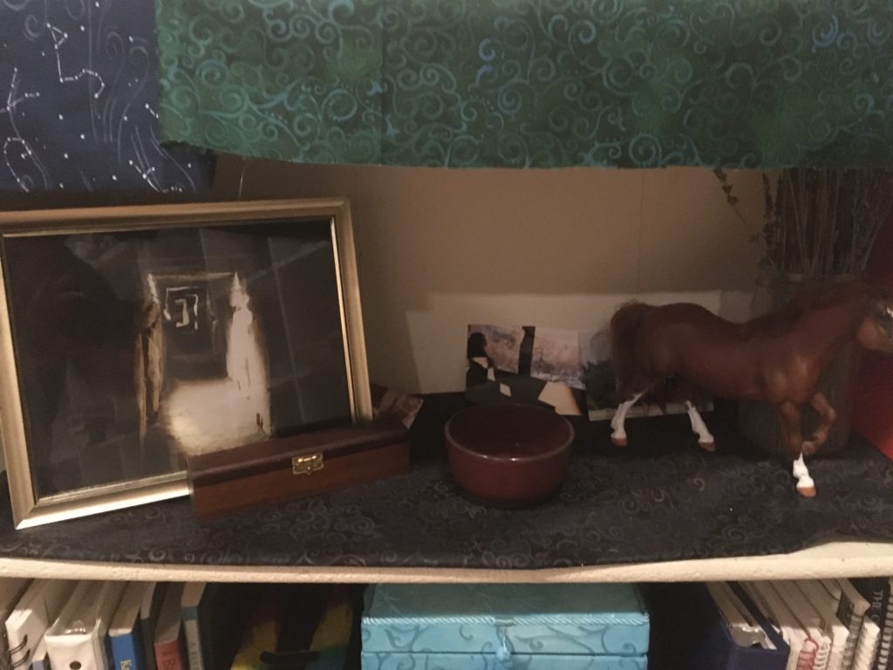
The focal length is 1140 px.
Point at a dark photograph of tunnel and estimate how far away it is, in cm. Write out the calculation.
Location: (173, 345)
Edge pixels: (17, 374), (341, 310)
Size in the image = sqrt((341 - 17)^2 + (374 - 310)^2) = 330 px
Physical size: about 32.3 cm
Depth = focal length * physical size / size in the image = 1140 * 32.3 / 330 = 111.6 cm
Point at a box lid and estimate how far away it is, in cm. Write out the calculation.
Location: (505, 619)
Edge pixels: (363, 619), (646, 619)
Size in the image = 646 - 363 = 283 px
Physical size: about 27.2 cm
Depth = focal length * physical size / size in the image = 1140 * 27.2 / 283 = 109.6 cm
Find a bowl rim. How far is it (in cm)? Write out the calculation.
Location: (511, 457)
Edge pixels: (445, 434), (575, 437)
Size in the image = sqrt((575 - 445)^2 + (437 - 434)^2) = 130 px
Physical size: about 12.8 cm
Depth = focal length * physical size / size in the image = 1140 * 12.8 / 130 = 112.2 cm
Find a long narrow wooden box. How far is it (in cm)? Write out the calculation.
Location: (296, 467)
Edge pixels: (190, 488), (408, 443)
Size in the image = sqrt((408 - 190)^2 + (488 - 443)^2) = 223 px
Physical size: about 21.8 cm
Depth = focal length * physical size / size in the image = 1140 * 21.8 / 223 = 111.4 cm
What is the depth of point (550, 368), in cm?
130.6
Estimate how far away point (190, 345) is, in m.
1.119
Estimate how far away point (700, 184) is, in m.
1.276
